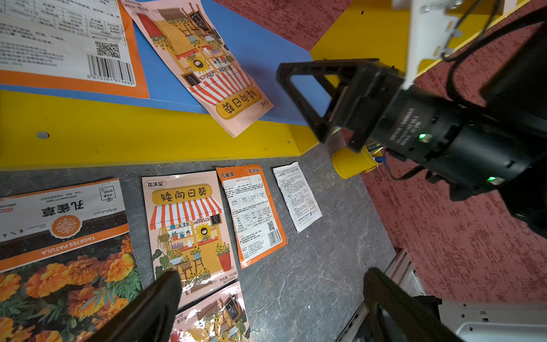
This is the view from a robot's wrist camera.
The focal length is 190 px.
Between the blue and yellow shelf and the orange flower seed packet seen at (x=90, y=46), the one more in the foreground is the orange flower seed packet.
